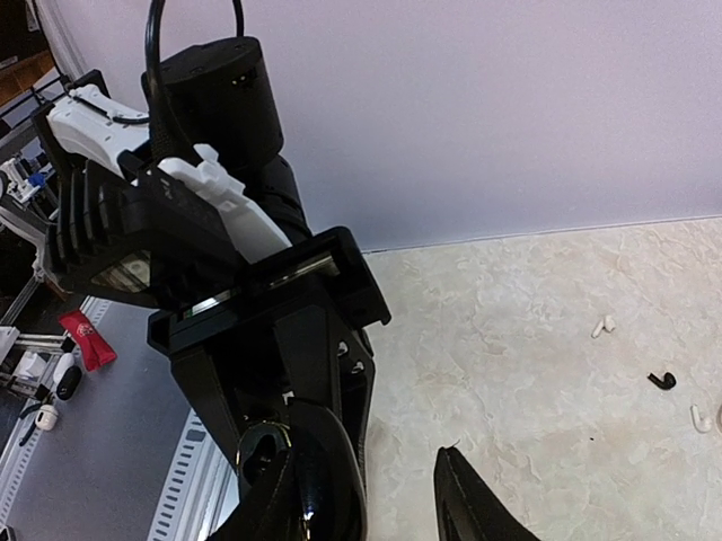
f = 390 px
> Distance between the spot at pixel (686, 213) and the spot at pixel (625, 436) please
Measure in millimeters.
roughly 424 millimeters
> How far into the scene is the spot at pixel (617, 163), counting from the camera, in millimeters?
It's 446 millimeters away.
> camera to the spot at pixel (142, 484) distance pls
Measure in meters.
0.365 meters, roughly.
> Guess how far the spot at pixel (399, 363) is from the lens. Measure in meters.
It's 0.413 meters away.
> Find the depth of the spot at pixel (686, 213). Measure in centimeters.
47.0 centimeters.
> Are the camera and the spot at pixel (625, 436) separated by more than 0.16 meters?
yes
